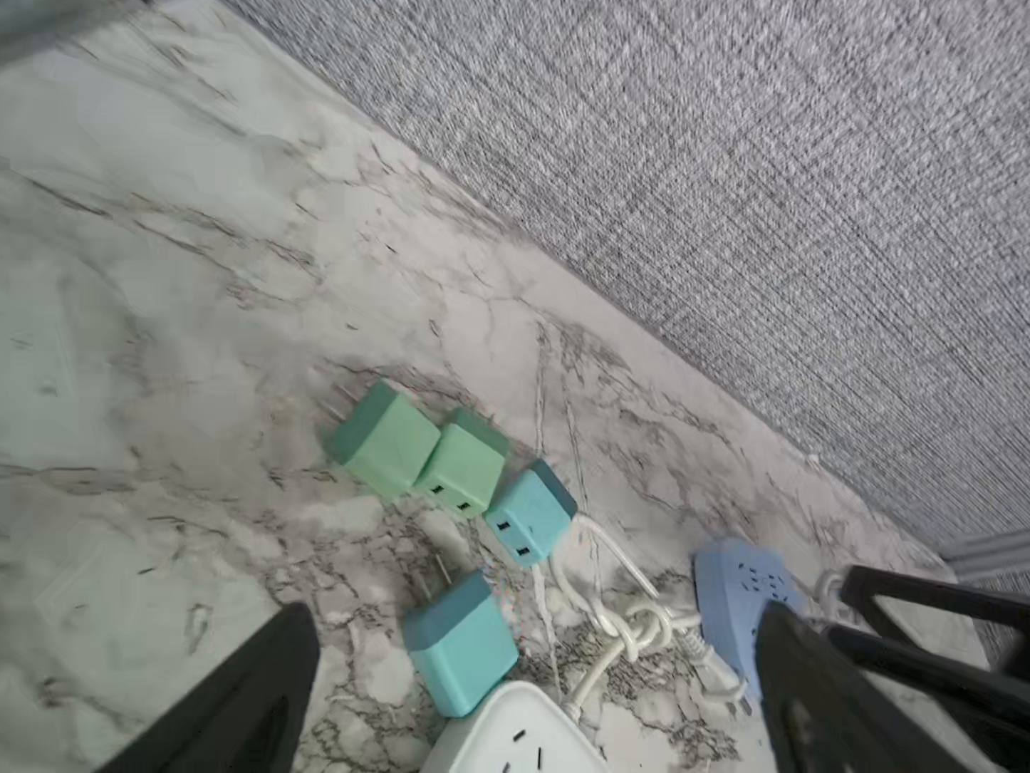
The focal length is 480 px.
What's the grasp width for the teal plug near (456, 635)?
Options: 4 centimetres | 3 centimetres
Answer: 4 centimetres
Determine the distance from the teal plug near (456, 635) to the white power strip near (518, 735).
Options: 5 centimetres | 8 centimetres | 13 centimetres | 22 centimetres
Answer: 5 centimetres
